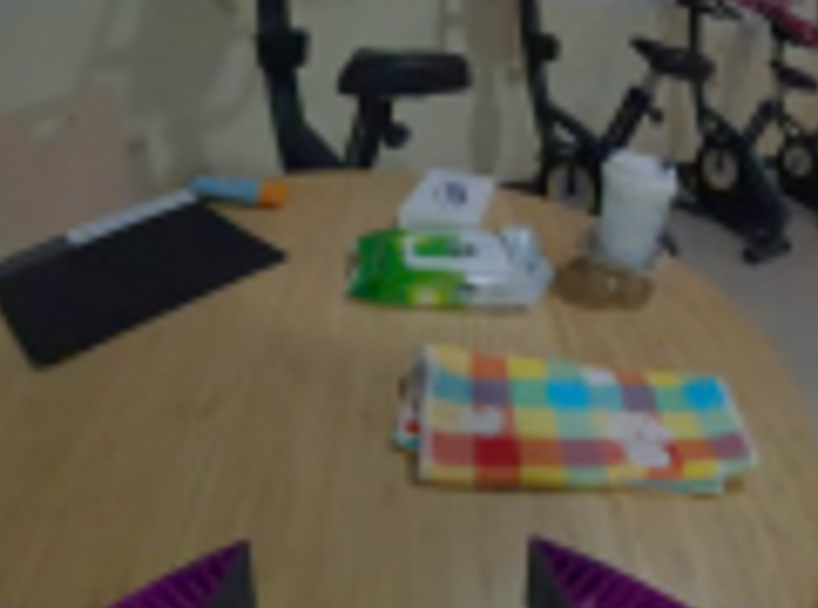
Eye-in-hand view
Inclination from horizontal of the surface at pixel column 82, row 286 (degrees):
4
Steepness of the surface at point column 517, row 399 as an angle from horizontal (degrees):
2
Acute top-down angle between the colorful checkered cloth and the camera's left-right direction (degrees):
2
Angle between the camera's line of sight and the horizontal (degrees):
32
